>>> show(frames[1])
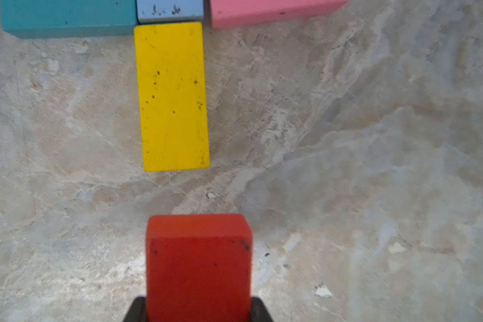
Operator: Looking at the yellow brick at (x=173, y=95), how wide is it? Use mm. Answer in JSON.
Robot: {"result_mm": 30}
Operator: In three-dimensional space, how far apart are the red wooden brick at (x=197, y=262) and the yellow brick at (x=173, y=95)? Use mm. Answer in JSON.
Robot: {"result_mm": 73}
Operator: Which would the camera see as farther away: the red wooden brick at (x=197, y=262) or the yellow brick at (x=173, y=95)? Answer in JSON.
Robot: {"result": "yellow brick"}
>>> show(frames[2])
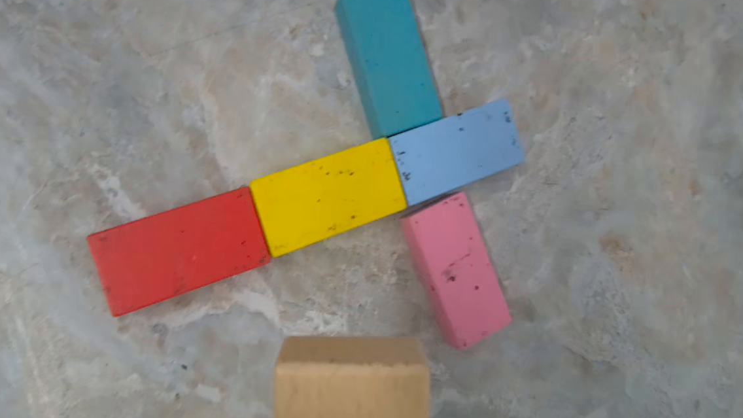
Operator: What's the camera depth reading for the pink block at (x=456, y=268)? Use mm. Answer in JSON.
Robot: {"result_mm": 193}
